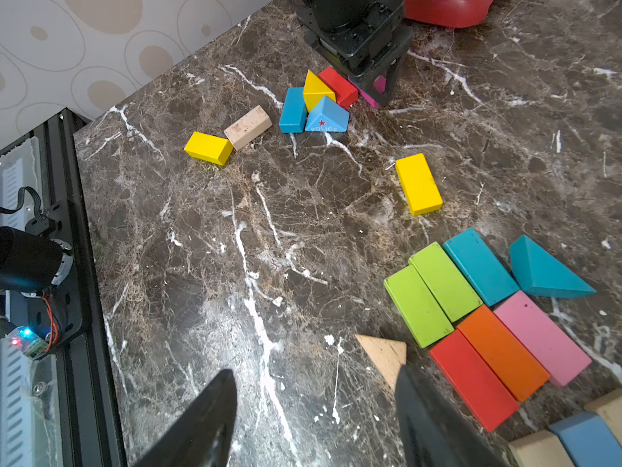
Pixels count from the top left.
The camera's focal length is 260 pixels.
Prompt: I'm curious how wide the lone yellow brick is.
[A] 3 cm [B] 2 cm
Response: A

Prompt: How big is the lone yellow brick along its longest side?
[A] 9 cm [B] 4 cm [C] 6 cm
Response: C

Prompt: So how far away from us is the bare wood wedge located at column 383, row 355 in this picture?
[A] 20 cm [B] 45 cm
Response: A

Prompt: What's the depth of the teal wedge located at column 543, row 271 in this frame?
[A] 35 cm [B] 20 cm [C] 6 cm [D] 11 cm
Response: B

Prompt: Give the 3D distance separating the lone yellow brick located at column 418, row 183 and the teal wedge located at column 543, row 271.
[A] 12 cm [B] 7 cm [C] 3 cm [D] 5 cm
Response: A

